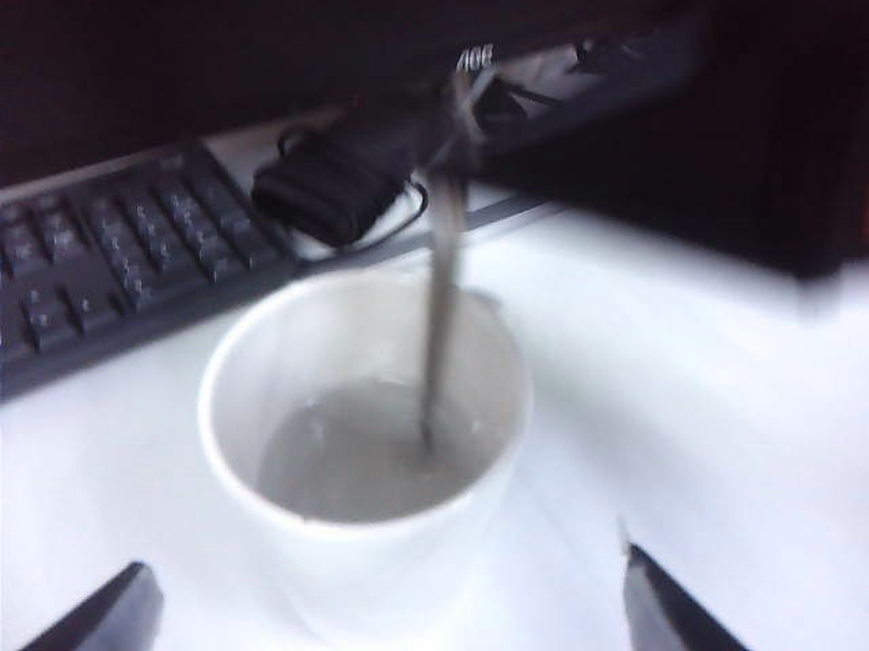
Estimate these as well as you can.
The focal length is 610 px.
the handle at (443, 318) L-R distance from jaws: Right 0.7 cm
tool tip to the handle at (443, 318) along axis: 9.7 cm
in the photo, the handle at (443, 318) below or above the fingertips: Above
